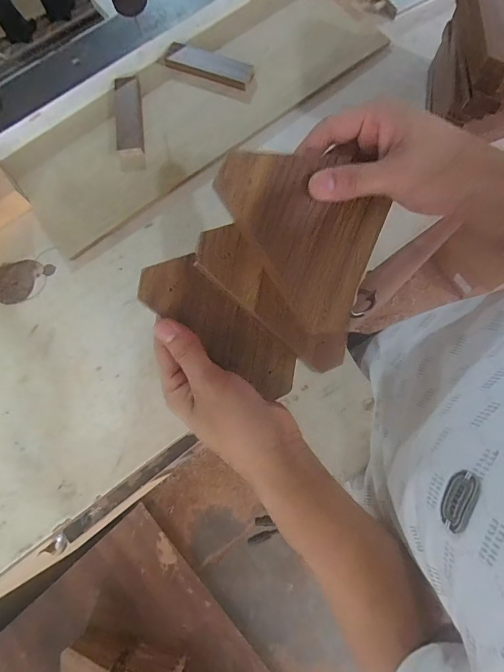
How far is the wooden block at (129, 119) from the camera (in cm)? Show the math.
Opposite edges: (126, 77), (131, 153)
True span: about 9.7 cm
Span in the image = sqrt((131 - 126)^2 + (153 - 77)^2) = 76 px
Focal length: about 370 px
Depth = focal length * true span / span in the image = 370 * 9.7 / 76 = 47.2 cm
